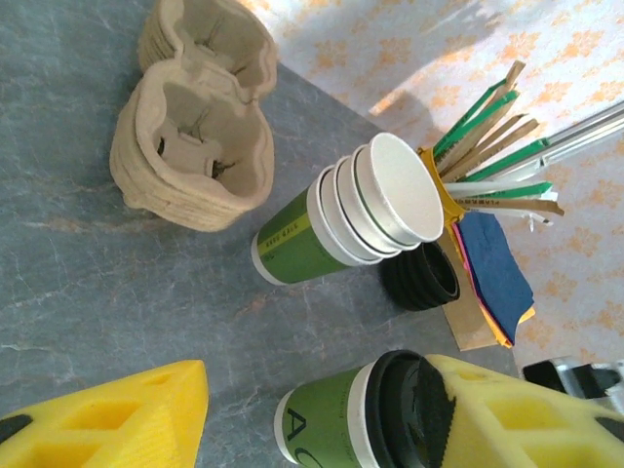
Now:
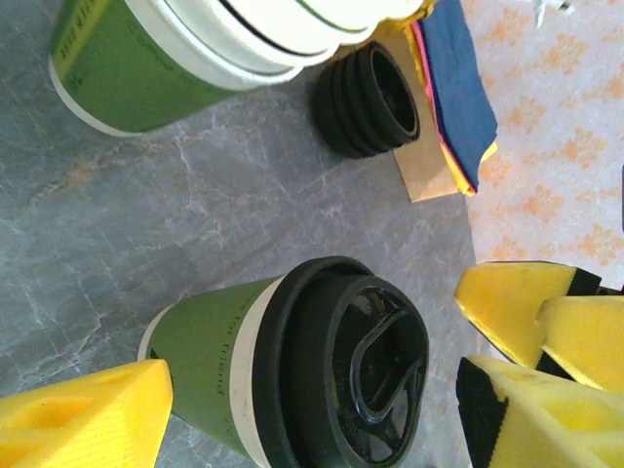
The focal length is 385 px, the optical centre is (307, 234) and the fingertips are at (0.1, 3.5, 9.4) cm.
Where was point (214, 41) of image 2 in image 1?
[347, 245]
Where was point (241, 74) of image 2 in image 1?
[356, 259]
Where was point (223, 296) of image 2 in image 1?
[332, 379]
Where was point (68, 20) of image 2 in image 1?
[276, 232]
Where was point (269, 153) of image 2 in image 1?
[354, 302]
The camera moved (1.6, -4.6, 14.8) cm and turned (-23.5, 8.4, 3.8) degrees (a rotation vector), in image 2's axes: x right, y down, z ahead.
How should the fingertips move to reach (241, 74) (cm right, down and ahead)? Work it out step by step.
Match in image 1: (356, 259)
Lens distortion: small
Without the rotation = (356, 259) rotated by (23.5, -8.4, -3.8) degrees = (296, 94)
Parallax in x = 296 - 241 = 55 px
Pixels from centre = 296 - 307 = -11 px
Depth = (focal length * move right - pixels from centre * move ahead) / parallax = (385 * 1.6 - (-11) * 14.8) / 55 = (616 - (-162.8)) / 55 = 778.8 / 55 = 14.2 cm
Right of the camera = (x - centre x) * depth / focal length = (241 - 307) * 14.2 / 385 = -2.4 cm
Down from the camera = (y - centre y) * depth / focal length = (74 - 234) * 14.2 / 385 = -5.9 cm
From the fingertips = (right, down, depth) - fingertips = (-2.4, -5.9, 14.2) - (0.1, 3.5, 9.4) = (-2.5, -9.4, 4.8) cm
Between the fingers? no
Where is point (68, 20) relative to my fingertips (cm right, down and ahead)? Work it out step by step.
Match in image 1: (276, 232)
Lens distortion: small
Without the rotation = (276, 232) rotated by (23.5, -8.4, -3.8) degrees = (206, 66)
Parallax in x = 206 - 68 = 138 px
Pixels from centre = 206 - 307 = -101 px
Depth = (focal length * move right - pixels from centre * move ahead) / parallax = (385 * 1.6 - (-101) * 14.8) / 138 = (616 - (-1494.8)) / 138 = 2110.8 / 138 = 15.3 cm
Right of the camera = (x - centre x) * depth / focal length = (68 - 307) * 15.3 / 385 = -9.5 cm
Down from the camera = (y - centre y) * depth / focal length = (20 - 234) * 15.3 / 385 = -8.5 cm
From the fingertips = (right, down, depth) - fingertips = (-9.5, -8.5, 15.3) - (0.1, 3.5, 9.4) = (-9.6, -12.0, 5.9) cm
Between the fingers? no
